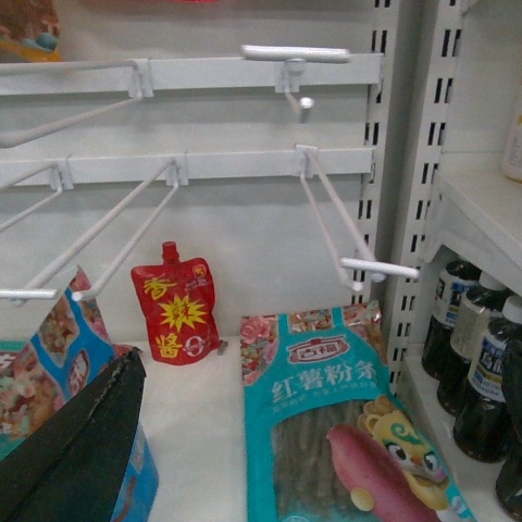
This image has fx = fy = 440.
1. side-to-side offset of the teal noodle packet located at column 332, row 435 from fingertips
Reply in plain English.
The side offset from the fingertips to the teal noodle packet located at column 332, row 435 works out to 0.044 m right.
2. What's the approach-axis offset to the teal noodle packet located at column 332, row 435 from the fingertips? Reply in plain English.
The along-axis distance from the fingertips to the teal noodle packet located at column 332, row 435 works out to 0.214 m.
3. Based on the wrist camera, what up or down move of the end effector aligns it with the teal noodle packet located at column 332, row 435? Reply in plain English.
The up/down offset of the teal noodle packet located at column 332, row 435 from the tool axis, in the gripper's frame, is 0.289 m down.
